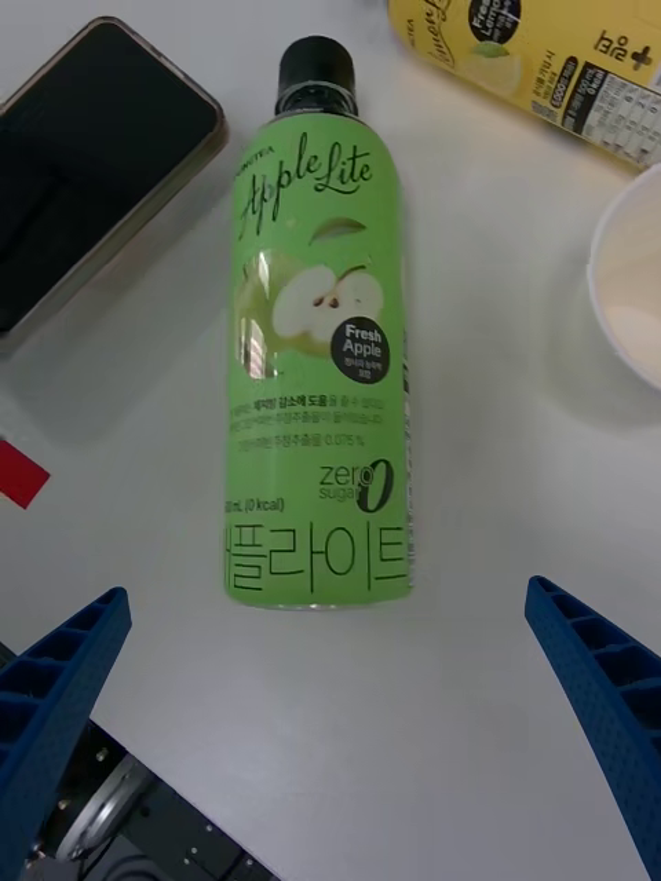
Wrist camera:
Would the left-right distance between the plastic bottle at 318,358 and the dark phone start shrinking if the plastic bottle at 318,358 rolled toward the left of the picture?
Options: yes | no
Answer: yes
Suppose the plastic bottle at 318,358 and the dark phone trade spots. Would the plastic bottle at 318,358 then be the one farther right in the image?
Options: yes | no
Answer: no
